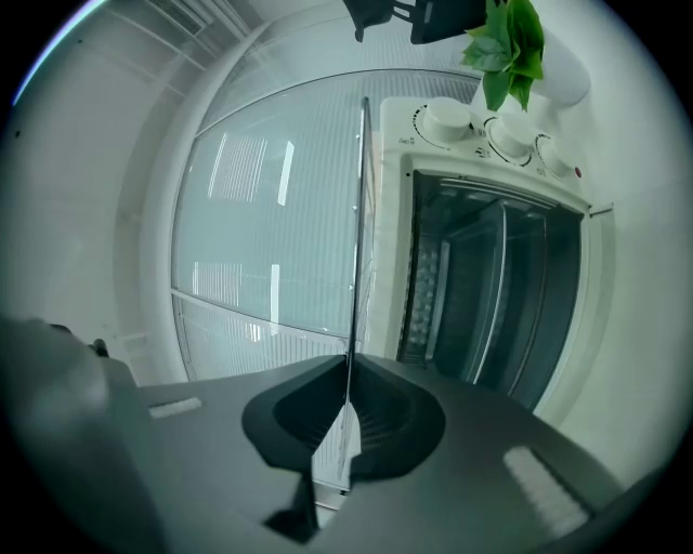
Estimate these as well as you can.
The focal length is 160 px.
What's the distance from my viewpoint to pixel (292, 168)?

18.9 in.

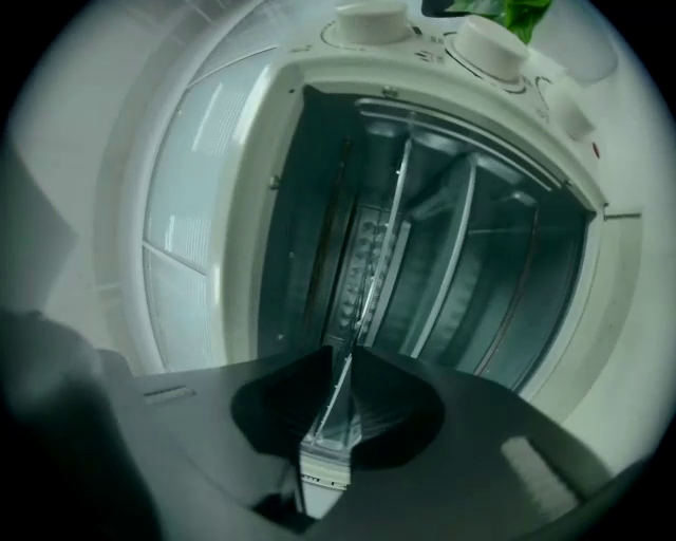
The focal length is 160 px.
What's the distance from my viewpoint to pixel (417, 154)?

3.6 in.

